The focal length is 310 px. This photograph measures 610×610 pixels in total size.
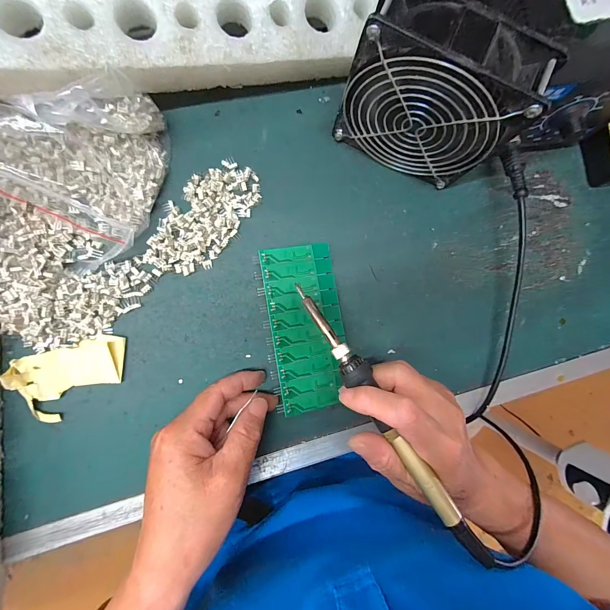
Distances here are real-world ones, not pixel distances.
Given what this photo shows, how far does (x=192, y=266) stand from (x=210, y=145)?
0.113 meters

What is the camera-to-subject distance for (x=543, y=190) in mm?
298

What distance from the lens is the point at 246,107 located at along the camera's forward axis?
0.273m

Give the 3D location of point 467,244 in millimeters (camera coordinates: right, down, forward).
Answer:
(155, -59, 290)

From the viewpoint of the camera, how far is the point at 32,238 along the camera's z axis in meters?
0.242

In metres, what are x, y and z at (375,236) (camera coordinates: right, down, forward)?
(0.065, -0.065, 0.283)

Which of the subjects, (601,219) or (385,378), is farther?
(601,219)

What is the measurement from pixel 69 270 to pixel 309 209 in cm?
21.0

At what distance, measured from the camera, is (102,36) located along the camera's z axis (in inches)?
7.86

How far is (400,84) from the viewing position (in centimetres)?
19.4

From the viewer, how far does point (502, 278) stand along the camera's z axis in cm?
29.1

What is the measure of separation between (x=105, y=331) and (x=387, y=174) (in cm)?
28.5

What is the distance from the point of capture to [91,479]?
10.19 inches

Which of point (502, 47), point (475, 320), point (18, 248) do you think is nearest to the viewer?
point (502, 47)

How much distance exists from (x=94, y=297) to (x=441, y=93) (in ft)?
0.975

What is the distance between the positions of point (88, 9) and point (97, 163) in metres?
0.102

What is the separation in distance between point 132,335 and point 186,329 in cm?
4.5

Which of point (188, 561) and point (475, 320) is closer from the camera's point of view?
point (188, 561)

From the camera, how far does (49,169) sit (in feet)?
0.795

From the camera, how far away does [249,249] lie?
0.271 meters

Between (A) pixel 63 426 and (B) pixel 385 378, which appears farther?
(A) pixel 63 426

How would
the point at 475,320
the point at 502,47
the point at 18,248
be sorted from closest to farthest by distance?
the point at 502,47
the point at 18,248
the point at 475,320

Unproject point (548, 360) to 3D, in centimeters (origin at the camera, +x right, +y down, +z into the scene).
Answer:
(22.9, 5.1, 29.2)
